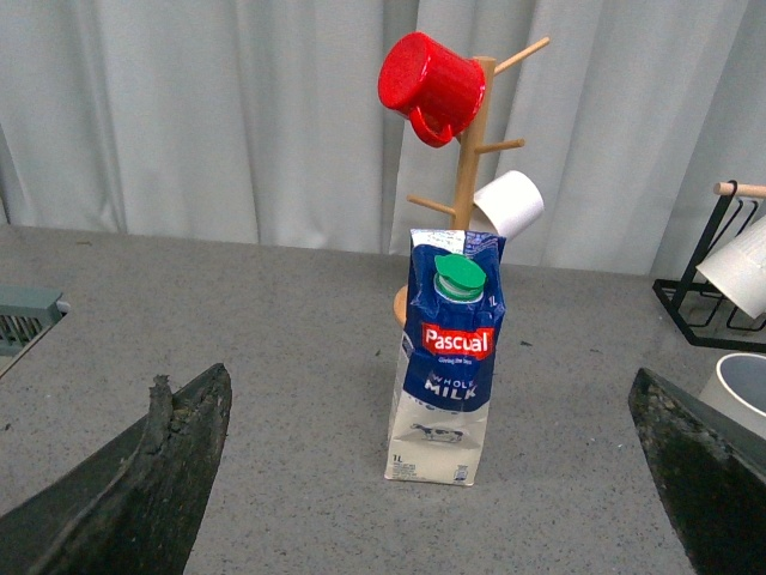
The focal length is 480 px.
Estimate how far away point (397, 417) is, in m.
0.350
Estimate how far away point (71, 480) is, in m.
0.066
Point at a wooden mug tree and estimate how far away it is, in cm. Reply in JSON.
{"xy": [472, 138], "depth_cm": 46.8}
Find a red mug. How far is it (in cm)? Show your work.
Pixel: (435, 86)
Endpoints: (382, 65), (474, 114)
Apparent size = √((474 − 382)² + (114 − 65)²) = 104 px
Physical size ≈ 9.4 cm
Distance = focal length × physical size ÷ apparent size = 480 × 9.4 ÷ 104 = 43.4 cm
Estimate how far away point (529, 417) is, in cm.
46.3
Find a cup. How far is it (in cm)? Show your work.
Pixel: (509, 203)
Endpoints: (487, 184), (520, 233)
Apparent size = √((520 − 487)² + (233 − 184)²) = 59 px
Physical size ≈ 6.4 cm
Distance = focal length × physical size ÷ apparent size = 480 × 6.4 ÷ 59 = 52.1 cm
